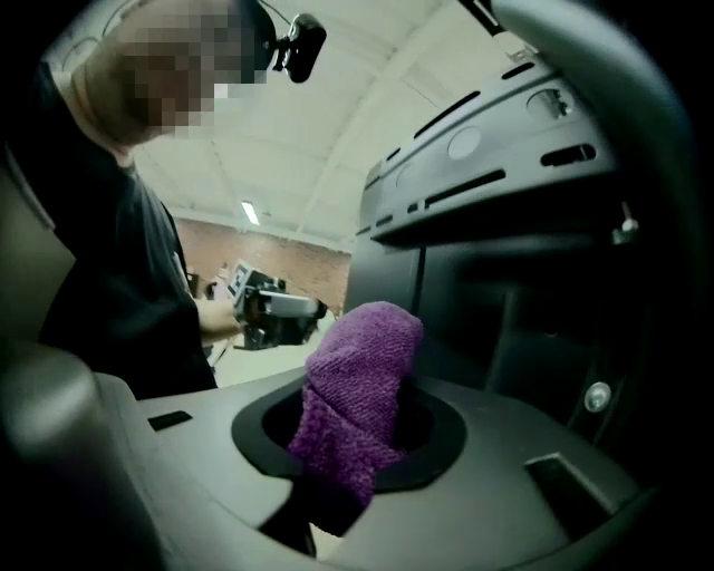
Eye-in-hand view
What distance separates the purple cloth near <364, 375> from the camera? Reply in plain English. The purple cloth near <364, 375> sits 0.07 m from the camera.
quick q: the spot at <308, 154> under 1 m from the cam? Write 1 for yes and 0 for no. 0
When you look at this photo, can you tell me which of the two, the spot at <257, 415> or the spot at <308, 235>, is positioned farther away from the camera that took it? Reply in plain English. Between the spot at <257, 415> and the spot at <308, 235>, the greater distance from the camera belongs to the spot at <308, 235>.
